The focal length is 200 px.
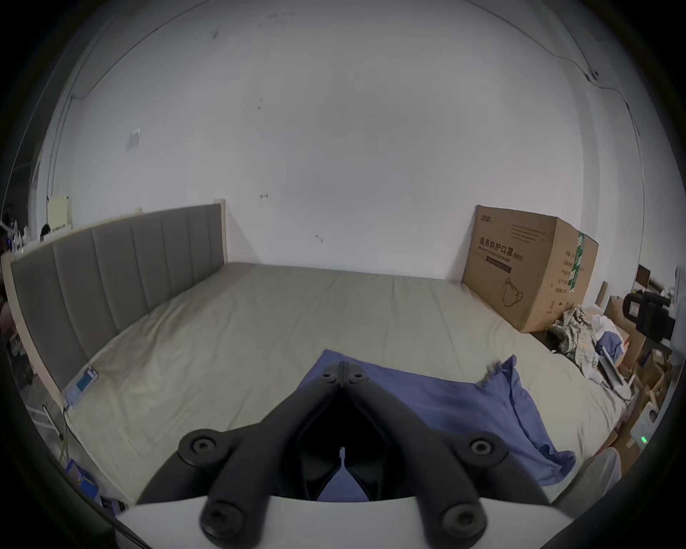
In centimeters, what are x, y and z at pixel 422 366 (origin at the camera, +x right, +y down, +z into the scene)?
(20.6, 23.7, 46.9)

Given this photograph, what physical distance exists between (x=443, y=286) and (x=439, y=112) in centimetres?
101.0

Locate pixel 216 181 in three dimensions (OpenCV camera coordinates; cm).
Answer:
(-76.6, -56.8, 98.3)

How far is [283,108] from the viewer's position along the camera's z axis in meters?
0.843

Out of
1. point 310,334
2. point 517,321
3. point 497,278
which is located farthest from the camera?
point 497,278

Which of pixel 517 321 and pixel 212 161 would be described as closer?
pixel 517 321

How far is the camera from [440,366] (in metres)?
0.466

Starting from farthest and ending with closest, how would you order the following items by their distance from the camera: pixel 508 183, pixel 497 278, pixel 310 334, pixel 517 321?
pixel 508 183
pixel 497 278
pixel 517 321
pixel 310 334

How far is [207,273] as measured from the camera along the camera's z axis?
0.912m

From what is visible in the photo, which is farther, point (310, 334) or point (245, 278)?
point (245, 278)

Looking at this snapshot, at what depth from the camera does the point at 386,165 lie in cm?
95.7

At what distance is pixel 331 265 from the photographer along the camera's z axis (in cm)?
115.8

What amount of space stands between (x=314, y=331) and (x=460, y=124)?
4.328 ft

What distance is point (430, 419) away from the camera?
31.7cm

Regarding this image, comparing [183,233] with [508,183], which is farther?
[508,183]

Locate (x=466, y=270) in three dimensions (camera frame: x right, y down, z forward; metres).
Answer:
(0.771, -0.028, 1.131)

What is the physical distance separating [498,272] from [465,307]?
27.3 centimetres

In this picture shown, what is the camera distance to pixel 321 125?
0.885 metres

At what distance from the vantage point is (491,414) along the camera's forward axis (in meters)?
0.292

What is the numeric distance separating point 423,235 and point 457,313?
513mm

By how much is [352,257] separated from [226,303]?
707mm

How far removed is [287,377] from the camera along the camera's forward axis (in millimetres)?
406

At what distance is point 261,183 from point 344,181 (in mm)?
468
